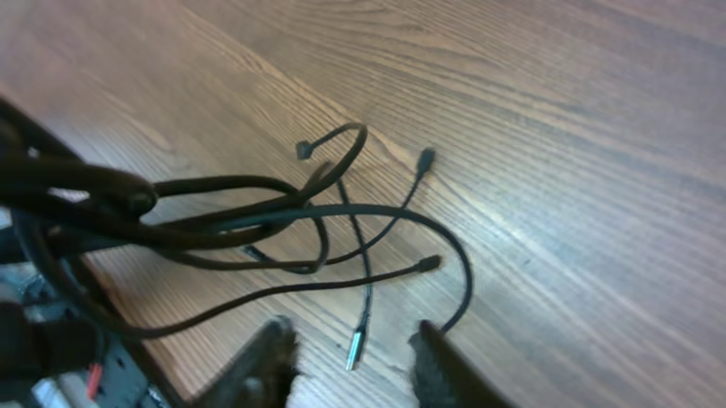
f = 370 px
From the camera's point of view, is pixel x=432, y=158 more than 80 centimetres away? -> No.
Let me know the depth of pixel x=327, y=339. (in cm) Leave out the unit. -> 36.6
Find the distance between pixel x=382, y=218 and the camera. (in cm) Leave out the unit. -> 36.9
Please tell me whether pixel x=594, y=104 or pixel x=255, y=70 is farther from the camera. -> pixel x=255, y=70
